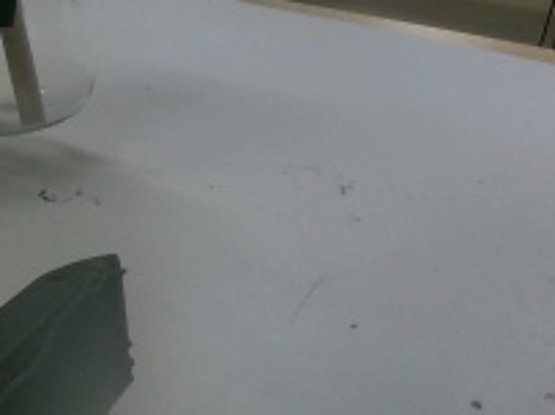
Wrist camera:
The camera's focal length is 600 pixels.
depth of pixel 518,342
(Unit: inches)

It's 7.2 in away.

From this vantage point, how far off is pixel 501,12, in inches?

Approximately 56.5 in.

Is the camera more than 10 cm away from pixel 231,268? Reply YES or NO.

YES

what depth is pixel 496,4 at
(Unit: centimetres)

I'd estimate 143.1 cm.

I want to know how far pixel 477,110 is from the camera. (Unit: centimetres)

Around 33.7 cm.

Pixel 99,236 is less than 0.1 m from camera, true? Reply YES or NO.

NO

